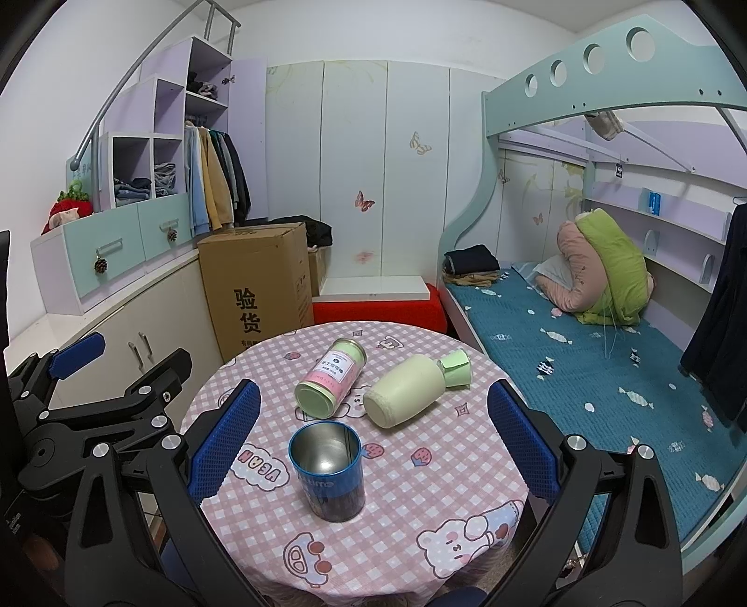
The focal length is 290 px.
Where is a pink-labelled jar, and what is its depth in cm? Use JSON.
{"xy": [330, 384], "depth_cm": 40.2}
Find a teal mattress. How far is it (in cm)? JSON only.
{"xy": [583, 364], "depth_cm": 92.4}
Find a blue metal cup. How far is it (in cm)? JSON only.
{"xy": [327, 469], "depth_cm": 23.5}
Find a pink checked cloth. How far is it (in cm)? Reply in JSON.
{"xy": [447, 448], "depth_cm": 35.6}
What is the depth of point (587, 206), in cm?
166.6
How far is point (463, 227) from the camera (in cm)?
182.0
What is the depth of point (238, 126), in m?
1.451
